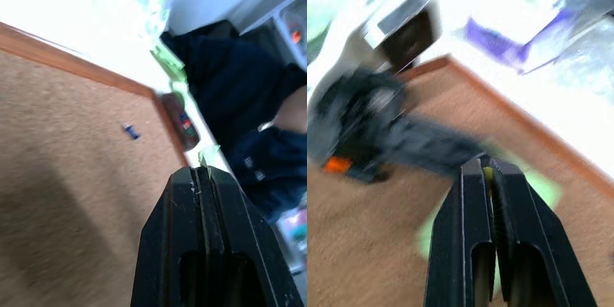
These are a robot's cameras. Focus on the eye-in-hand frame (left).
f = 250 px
> is the spot at pixel [122, 112] further away than 10 cm from cam
Yes
> is the blue pushpin at [129, 131] further away than 12 cm from cam
Yes
> is the spot at pixel [204, 201] further away than 20 cm from cam
No
